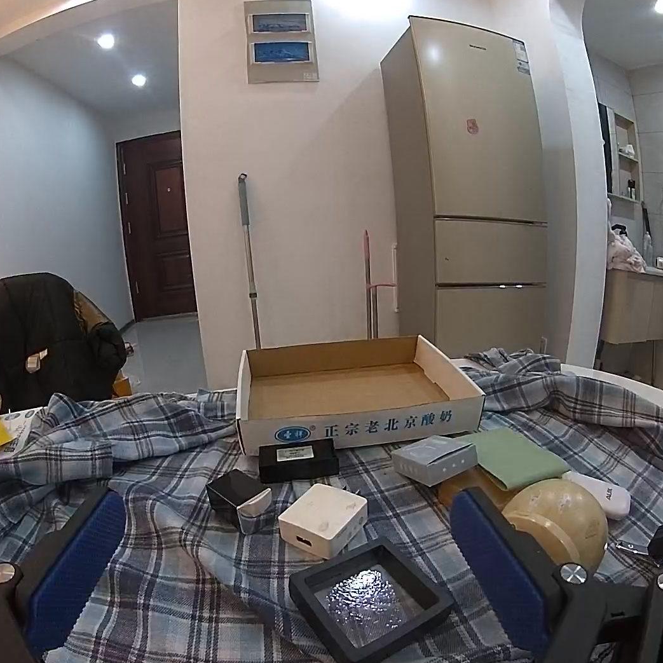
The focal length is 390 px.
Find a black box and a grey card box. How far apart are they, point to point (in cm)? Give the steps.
Black box: pixel (287, 461), depth ≈ 32.1 cm
Grey card box: pixel (432, 458), depth ≈ 27.2 cm
Difference across the image ≈ 10.8 cm
Depth difference = 32.1 - 27.2 = 4.9 cm
Distance = sqrt(difference across the image^2 + depth difference^2) = sqrt(10.8^2 + 4.9^2) = 11.9 cm
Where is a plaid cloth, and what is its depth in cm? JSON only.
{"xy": [192, 608], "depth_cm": 20.1}
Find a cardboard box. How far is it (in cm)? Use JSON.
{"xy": [358, 392], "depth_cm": 45.7}
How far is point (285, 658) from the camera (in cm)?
16.8
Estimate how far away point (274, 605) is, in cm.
19.3
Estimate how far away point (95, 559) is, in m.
0.085
